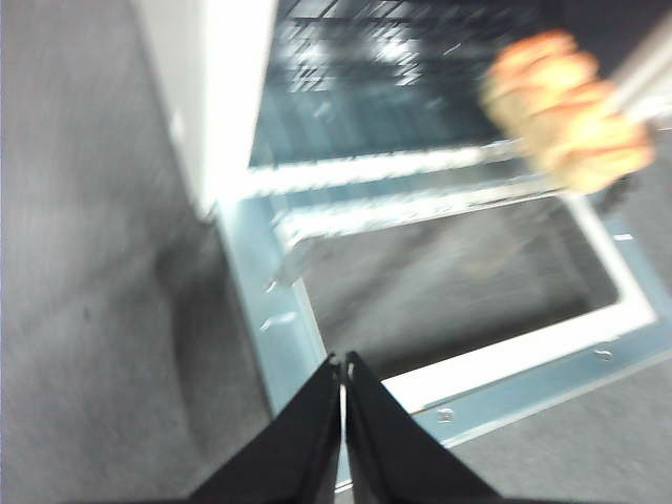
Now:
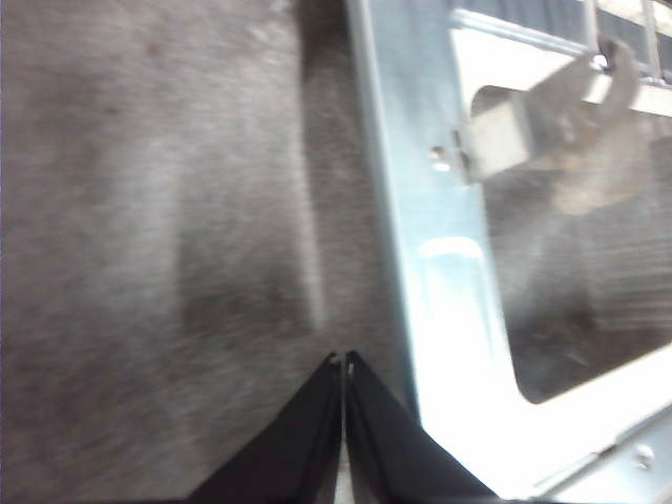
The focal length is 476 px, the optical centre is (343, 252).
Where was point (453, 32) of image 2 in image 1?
[275, 228]
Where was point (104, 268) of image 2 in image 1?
[145, 363]
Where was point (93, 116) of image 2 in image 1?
[137, 301]
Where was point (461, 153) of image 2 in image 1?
[286, 278]
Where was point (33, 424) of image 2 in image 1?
[121, 431]
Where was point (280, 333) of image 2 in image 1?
[232, 382]
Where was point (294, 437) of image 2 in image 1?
on the gripper
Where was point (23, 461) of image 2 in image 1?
[117, 446]
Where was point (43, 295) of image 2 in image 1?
[122, 378]
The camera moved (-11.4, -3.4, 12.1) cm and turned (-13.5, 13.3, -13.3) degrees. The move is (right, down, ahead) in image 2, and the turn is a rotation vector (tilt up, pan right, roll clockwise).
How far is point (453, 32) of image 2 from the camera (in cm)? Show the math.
Match in image 1: (275, 228)
Lens distortion: small
Without the rotation = (275, 228) rotated by (13.5, -13.3, 13.3) degrees = (173, 76)
Parallax in x = 173 − 453 = -280 px
Pixels from centre = 173 − 343 = -170 px
Depth = (focal length × move right − pixels from centre × move ahead) / parallax = (476 × (-11.4) − (-170) × 12.1) / (-280) = (-5426.4 − (-2057)) / (-280) = -3369.4 / (-280) = 12.0 cm
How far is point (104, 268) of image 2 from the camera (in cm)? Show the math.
Match in image 1: (145, 363)
Lens distortion: small
Without the rotation = (145, 363) rotated by (13.5, -13.3, 13.3) degrees = (-6, 189)
Parallax in x = -6 − 104 = -110 px
Pixels from centre = -6 − 343 = -349 px
Depth = (focal length × move right − pixels from centre × move ahead) / parallax = (476 × (-11.4) − (-349) × 12.1) / (-110) = (-5426.4 − (-4222.9)) / (-110) = -1203.5 / (-110) = 10.9 cm
